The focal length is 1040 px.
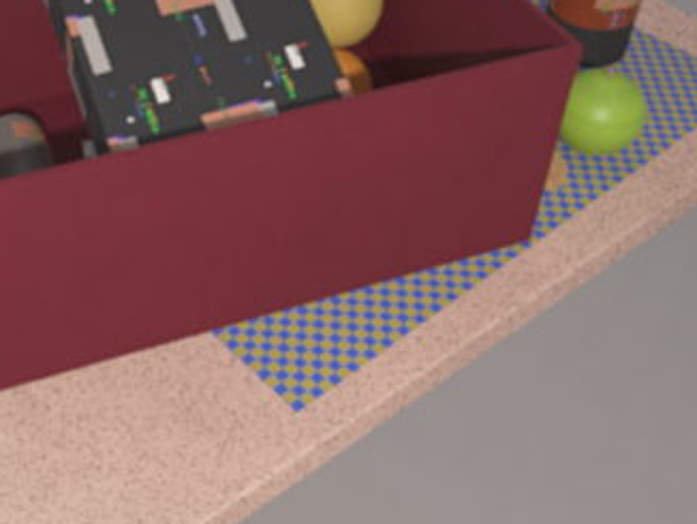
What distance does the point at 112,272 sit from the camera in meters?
0.621

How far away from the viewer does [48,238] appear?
0.579 m

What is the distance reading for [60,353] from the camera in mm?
651

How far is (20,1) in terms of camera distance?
0.788 metres

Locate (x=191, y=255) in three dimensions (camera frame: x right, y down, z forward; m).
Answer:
(-0.098, -0.004, 0.642)

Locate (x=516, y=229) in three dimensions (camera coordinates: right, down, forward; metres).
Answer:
(0.118, -0.024, 0.772)

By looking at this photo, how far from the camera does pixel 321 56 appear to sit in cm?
67.2

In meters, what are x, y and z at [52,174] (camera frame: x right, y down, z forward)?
(-0.161, -0.048, 0.549)

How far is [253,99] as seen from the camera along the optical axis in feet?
2.129

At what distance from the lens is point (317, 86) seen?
26.10 inches

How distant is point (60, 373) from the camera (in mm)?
664

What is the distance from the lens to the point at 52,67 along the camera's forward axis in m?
0.844
